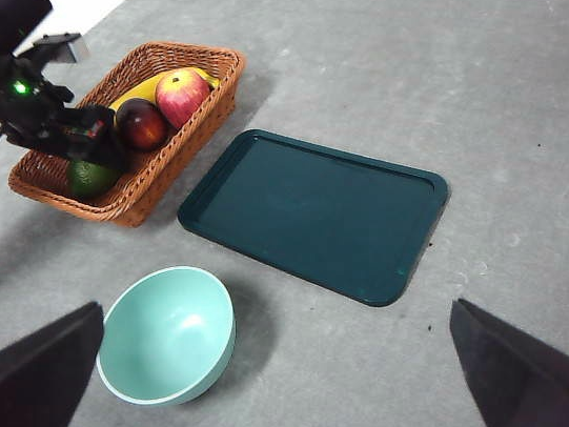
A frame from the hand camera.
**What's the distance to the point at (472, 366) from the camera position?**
About 112 mm

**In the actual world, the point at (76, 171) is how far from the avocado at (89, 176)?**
About 16 mm

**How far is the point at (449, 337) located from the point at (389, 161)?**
About 207 mm

